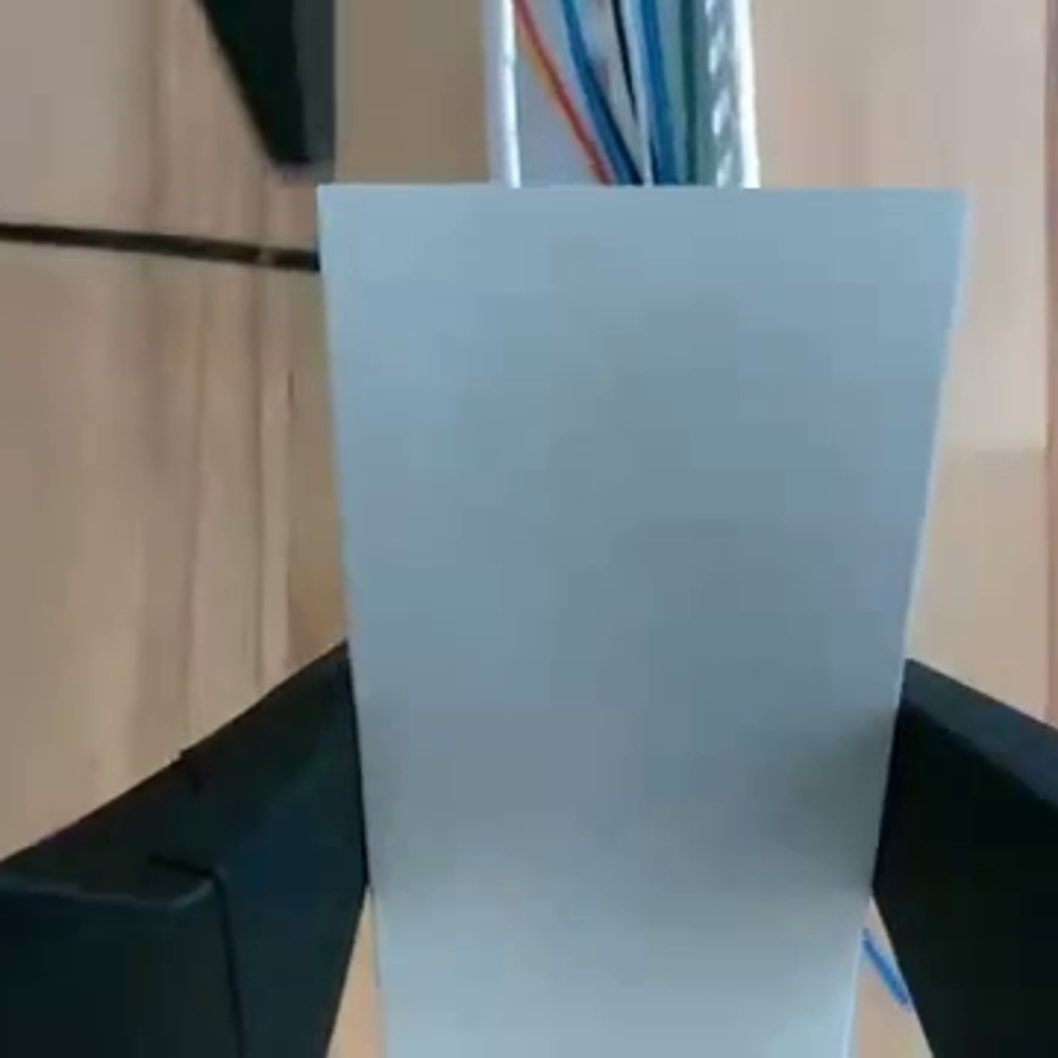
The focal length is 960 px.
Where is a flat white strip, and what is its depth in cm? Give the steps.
Position in the image: (636, 589)
Opposite edges: (351, 621), (906, 621)
Apparent size = 906 - 351 = 555 px
Real size ≈ 4.8 cm
Distance from the camera = focal length × real size / apparent size = 960 × 4.8 / 555 = 8.3 cm
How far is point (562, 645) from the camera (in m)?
0.083
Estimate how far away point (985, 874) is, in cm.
7.4
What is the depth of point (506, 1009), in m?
0.097
